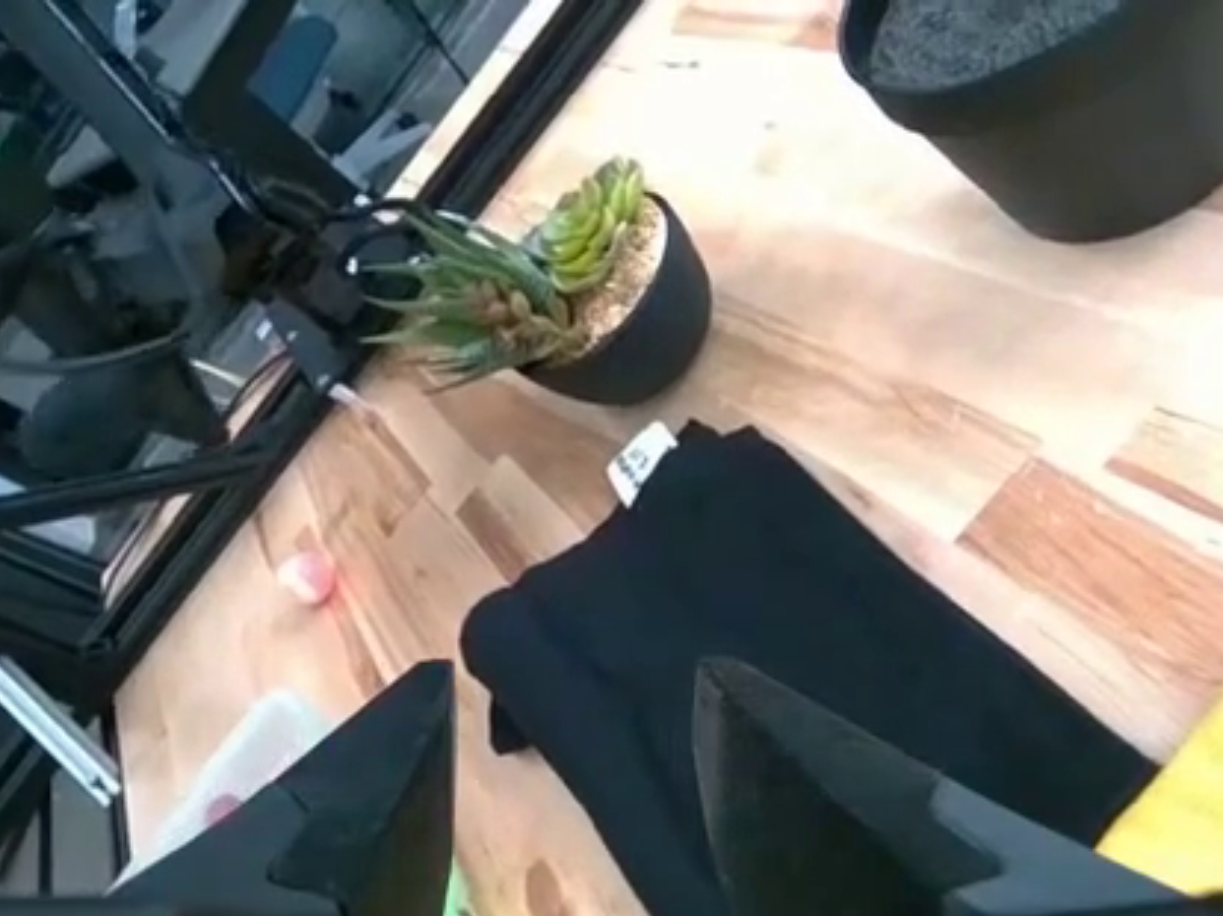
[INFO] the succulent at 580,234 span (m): 0.062
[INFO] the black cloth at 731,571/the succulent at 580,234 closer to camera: black cloth
